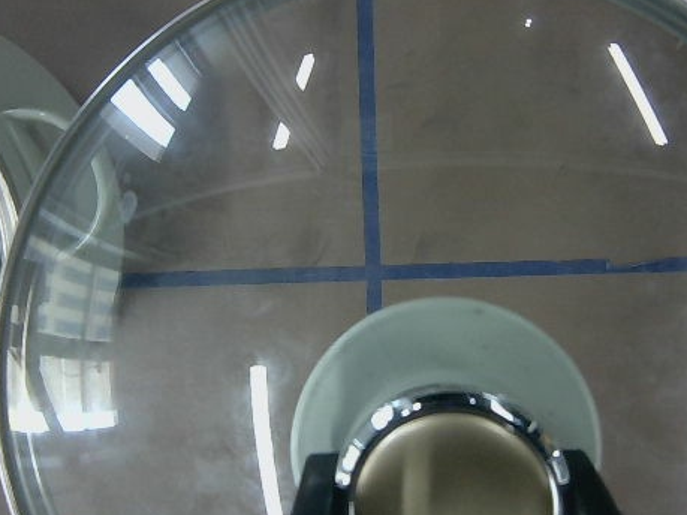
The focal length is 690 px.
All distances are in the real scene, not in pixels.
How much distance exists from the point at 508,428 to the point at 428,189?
0.301 meters

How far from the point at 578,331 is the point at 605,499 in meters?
0.325

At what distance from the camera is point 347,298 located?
1.380 ft

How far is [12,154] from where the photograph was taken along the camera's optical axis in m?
0.320

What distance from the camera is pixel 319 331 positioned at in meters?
0.410

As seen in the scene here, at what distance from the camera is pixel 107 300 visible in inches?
8.96

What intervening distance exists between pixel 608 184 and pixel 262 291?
0.703 feet

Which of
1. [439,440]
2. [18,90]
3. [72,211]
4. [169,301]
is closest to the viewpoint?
[439,440]

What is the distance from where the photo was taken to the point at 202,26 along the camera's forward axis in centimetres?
19.4

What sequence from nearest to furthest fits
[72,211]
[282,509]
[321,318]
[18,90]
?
[72,211]
[282,509]
[18,90]
[321,318]

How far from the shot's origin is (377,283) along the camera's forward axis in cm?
44.0

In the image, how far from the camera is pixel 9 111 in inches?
12.79

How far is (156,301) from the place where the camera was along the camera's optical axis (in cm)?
36.6

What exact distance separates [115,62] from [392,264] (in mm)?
212

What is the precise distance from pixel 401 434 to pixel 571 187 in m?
0.312

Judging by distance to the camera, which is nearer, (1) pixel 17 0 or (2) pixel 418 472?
(2) pixel 418 472

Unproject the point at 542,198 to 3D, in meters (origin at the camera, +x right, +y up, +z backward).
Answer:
(0.125, 0.037, -0.427)

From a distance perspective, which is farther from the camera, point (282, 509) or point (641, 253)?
point (641, 253)

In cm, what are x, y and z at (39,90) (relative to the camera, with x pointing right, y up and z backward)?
(-15.7, 8.7, -36.7)

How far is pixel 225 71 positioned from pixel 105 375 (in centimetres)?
10.5

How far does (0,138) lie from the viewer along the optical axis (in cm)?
31.6

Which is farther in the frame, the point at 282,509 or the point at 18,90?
the point at 18,90

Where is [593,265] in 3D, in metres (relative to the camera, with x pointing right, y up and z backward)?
(0.162, -0.006, -0.439)
